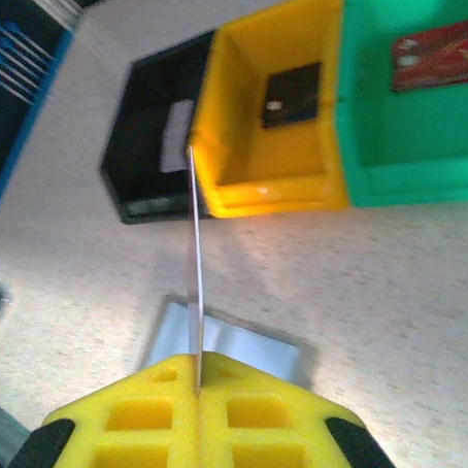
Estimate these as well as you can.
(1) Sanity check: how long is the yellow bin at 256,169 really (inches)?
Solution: about 7.1 inches
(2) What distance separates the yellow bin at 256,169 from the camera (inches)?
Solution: about 15.3 inches
